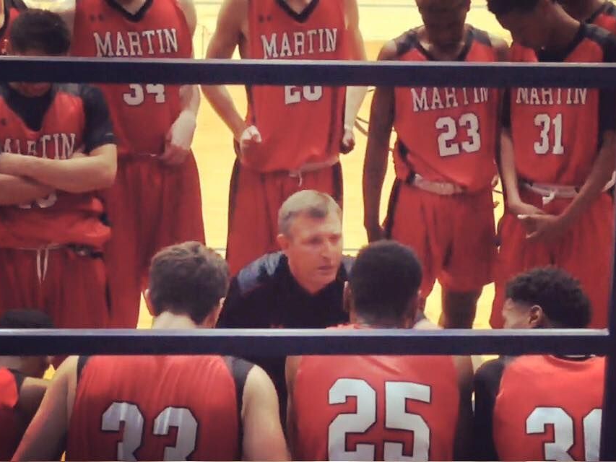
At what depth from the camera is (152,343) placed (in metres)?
2.80

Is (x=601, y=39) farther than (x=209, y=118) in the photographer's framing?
No

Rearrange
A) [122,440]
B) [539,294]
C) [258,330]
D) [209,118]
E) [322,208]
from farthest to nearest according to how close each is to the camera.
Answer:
[209,118] → [322,208] → [539,294] → [122,440] → [258,330]

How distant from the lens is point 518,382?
14.6ft

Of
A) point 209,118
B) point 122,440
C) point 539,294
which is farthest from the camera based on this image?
point 209,118

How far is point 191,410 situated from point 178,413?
27 millimetres

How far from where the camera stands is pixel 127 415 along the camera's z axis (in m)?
4.22

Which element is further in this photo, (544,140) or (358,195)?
(358,195)

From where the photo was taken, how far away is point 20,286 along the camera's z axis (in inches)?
242

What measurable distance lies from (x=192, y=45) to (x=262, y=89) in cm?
30

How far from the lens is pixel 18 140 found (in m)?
5.91

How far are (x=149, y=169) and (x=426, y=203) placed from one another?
2.94 ft

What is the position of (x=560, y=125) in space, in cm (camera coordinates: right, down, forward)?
(75, -31, 617)

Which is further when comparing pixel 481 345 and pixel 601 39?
pixel 601 39

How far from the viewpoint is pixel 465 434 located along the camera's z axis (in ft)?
15.0

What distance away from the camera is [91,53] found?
6.47 meters

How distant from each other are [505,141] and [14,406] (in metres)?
2.29

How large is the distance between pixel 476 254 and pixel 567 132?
65 cm

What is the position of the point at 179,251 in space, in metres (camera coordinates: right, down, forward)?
(-0.31, 0.05, 4.96)

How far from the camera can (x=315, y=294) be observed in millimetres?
5789

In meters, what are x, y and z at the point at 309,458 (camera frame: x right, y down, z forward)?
(0.00, 0.48, 4.40)

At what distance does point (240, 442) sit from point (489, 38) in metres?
2.47

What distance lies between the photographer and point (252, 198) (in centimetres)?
686
